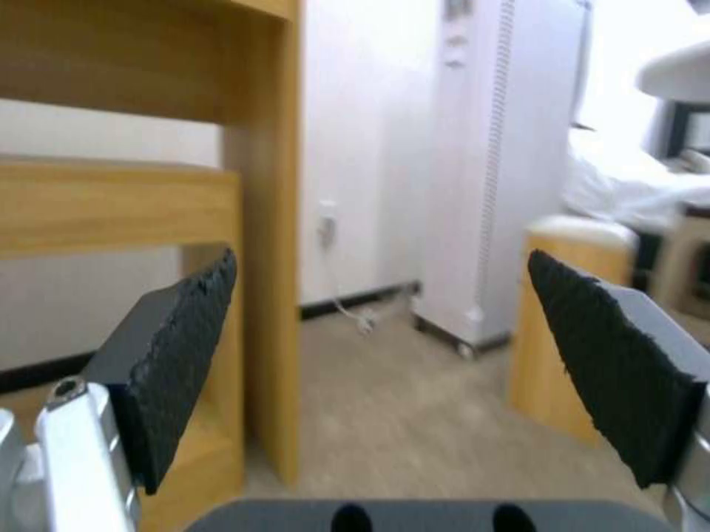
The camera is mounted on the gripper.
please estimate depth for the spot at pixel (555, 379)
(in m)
0.950 m
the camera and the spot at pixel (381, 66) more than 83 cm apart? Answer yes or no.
yes
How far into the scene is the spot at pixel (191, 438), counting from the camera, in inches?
27.7 in
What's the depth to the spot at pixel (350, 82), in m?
1.495 m
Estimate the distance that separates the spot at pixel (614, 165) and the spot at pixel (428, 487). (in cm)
180.3 cm
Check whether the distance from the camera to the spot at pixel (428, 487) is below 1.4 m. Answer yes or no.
yes
